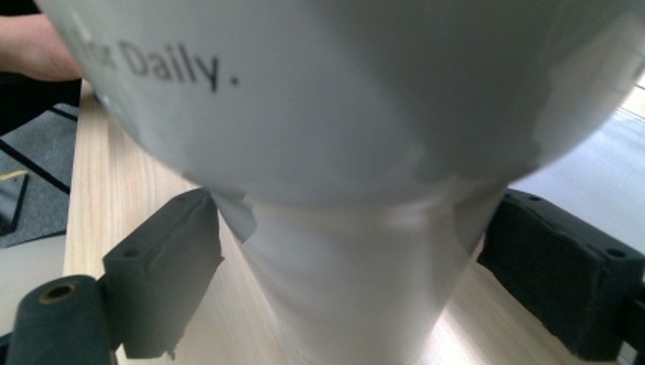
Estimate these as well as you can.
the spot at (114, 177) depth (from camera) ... 27 cm
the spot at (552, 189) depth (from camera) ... 21 cm
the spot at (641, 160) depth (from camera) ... 22 cm
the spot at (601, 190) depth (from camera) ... 20 cm
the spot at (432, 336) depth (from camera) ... 17 cm
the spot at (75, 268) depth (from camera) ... 21 cm
